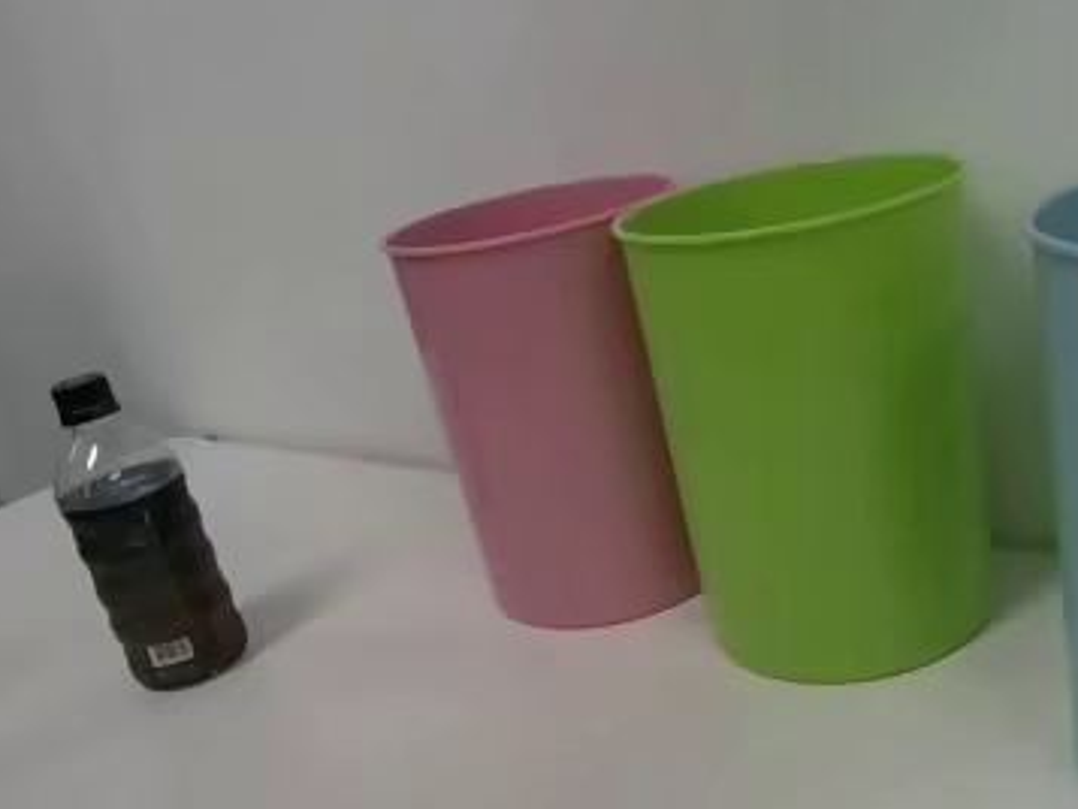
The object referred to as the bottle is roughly 18.0 cm long.
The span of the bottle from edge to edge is 6.5 cm.
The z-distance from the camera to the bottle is 62.7 cm.
